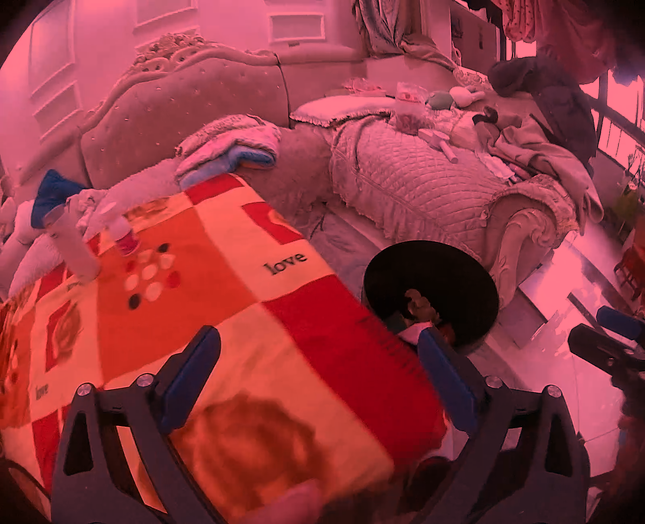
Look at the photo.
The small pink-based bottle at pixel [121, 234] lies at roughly 0.37 meters from the camera.
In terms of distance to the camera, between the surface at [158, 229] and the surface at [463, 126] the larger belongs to the surface at [463, 126].
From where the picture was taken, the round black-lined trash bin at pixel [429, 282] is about 0.43 meters away.
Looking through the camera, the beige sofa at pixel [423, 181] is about 0.78 meters away.
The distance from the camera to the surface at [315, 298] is 0.29 meters.
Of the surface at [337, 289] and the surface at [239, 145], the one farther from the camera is the surface at [239, 145].
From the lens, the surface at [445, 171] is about 0.74 meters away.
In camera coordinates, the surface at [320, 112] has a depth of 1.33 meters.
